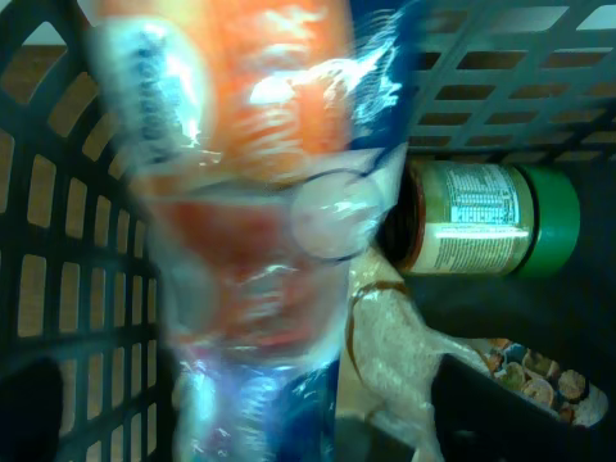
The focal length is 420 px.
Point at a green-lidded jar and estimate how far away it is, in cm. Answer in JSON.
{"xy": [485, 218], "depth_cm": 21.3}
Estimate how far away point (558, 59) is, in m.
0.169
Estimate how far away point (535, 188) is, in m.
0.217
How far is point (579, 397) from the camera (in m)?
0.240
